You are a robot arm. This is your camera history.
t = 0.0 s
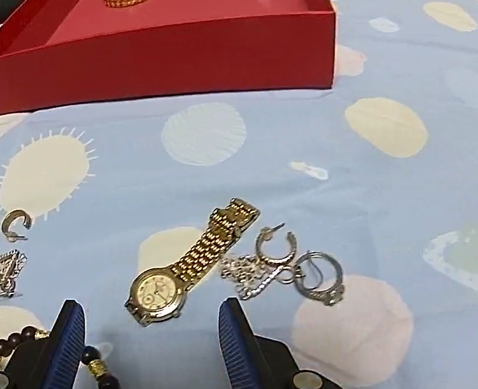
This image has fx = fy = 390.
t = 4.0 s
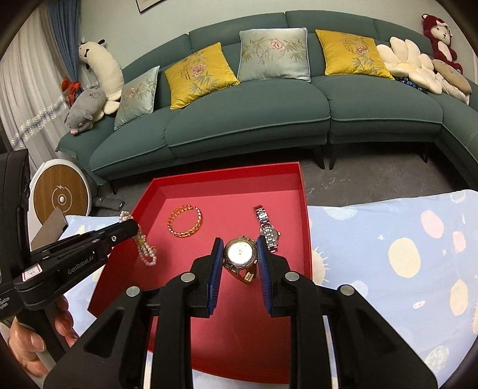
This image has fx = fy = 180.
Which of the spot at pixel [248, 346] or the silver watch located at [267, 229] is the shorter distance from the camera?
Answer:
the spot at pixel [248, 346]
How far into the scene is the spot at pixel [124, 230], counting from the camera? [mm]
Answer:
153 mm
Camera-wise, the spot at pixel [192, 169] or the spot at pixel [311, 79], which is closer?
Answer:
the spot at pixel [311, 79]
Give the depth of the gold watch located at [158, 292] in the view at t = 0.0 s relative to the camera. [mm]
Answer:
152 mm
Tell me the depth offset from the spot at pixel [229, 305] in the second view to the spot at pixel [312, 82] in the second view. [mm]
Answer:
569 mm
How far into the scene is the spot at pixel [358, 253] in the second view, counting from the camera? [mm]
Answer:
166 mm
